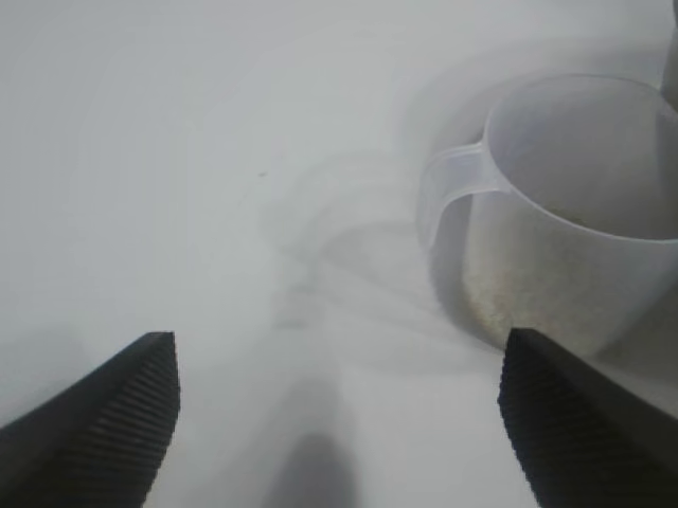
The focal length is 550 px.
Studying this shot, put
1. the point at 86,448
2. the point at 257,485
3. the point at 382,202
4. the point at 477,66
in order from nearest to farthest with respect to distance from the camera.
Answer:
the point at 86,448, the point at 257,485, the point at 382,202, the point at 477,66

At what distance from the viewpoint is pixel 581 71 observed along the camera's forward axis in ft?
1.04

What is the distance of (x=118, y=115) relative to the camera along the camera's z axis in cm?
29.3

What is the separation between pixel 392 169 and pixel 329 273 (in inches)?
2.77

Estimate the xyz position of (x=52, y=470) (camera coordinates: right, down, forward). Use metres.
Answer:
(-0.039, 0.031, 0.072)

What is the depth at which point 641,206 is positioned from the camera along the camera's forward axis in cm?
20.6

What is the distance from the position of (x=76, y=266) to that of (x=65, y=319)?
0.086 feet

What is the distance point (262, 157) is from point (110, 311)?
104 mm

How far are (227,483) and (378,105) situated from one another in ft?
0.67

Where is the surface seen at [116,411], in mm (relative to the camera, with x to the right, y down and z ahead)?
(-39, 29, 92)

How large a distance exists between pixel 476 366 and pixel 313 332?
0.06 m

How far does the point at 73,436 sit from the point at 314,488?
0.10 m

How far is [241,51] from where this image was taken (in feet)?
1.10

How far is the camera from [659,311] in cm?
20.3

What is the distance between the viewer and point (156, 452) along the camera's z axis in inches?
4.33

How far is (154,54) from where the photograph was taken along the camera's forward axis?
0.33 m

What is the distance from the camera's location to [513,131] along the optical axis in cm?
18.7

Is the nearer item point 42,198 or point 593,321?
point 593,321

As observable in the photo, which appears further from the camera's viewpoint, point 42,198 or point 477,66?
point 477,66

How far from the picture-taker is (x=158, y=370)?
10.9 centimetres

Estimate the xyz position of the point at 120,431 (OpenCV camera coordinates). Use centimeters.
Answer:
(-3.9, 3.3, 9.4)

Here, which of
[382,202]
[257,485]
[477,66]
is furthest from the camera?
[477,66]

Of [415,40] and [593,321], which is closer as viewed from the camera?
[593,321]
